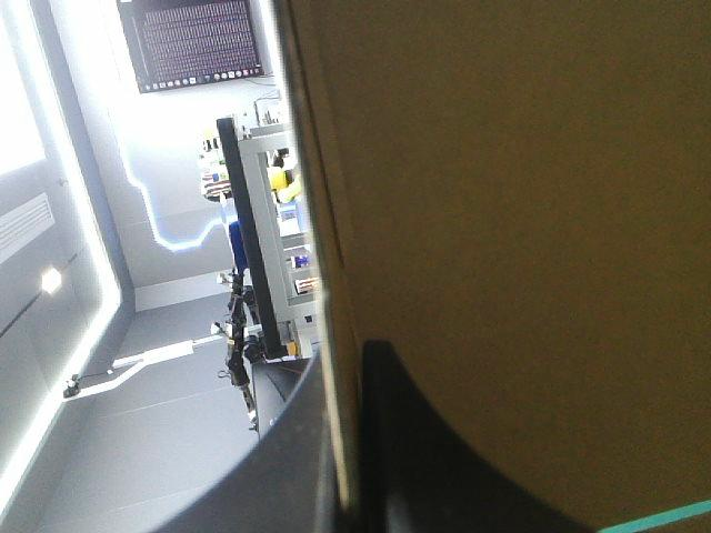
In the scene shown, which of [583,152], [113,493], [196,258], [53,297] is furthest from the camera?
[196,258]

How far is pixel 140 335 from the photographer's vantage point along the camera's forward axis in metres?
4.467

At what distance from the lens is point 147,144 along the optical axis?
4396 mm

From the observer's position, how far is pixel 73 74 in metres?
4.136

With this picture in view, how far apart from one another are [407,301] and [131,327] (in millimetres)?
4844

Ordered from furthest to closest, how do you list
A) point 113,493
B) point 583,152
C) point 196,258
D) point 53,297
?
1. point 196,258
2. point 53,297
3. point 113,493
4. point 583,152

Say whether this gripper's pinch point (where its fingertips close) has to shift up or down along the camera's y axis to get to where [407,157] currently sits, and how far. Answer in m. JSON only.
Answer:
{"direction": "up", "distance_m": 0.053}

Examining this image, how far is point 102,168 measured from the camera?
4.385m

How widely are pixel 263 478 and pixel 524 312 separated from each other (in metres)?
0.106

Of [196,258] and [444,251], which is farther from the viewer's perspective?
[196,258]

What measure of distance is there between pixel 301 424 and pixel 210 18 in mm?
4565

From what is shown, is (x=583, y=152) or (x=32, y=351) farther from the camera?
(x=32, y=351)

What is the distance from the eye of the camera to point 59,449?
3.413m

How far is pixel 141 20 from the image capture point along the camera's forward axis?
4.099 m

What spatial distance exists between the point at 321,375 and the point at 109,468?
3.764m

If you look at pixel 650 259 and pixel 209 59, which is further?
pixel 209 59

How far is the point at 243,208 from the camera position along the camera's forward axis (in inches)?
63.01

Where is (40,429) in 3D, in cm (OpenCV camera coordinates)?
(-188.7, 115.8, 337.6)

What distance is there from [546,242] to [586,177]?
0.021 meters

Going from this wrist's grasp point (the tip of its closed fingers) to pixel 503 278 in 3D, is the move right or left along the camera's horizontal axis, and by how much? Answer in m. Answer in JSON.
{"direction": "right", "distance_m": 0.041}

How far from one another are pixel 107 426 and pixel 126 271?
1445 millimetres

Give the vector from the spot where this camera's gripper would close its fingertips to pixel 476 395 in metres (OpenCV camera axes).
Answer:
(0.034, 0.014, 0.039)

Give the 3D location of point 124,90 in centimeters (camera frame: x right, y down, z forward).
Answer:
(-172.9, -114.1, 424.0)

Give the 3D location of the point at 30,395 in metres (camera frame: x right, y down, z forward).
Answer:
(-1.981, 0.971, 3.434)

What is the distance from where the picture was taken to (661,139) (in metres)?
0.153

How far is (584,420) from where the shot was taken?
0.535ft

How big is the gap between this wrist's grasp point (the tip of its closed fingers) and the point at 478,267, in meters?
0.052
